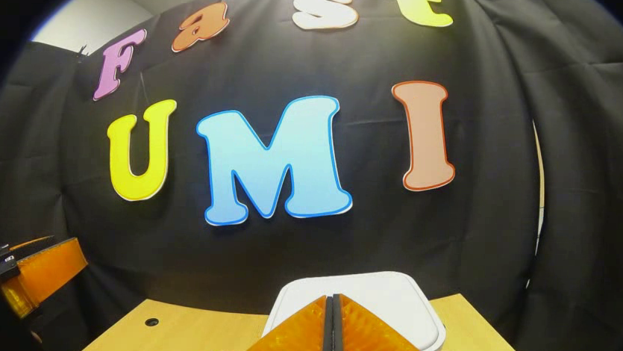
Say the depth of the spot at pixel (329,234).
542 millimetres
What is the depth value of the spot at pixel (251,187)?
529 millimetres
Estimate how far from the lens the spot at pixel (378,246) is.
550 millimetres
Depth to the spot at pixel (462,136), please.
530 millimetres
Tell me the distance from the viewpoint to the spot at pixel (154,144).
554 millimetres
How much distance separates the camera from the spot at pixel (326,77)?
535 millimetres
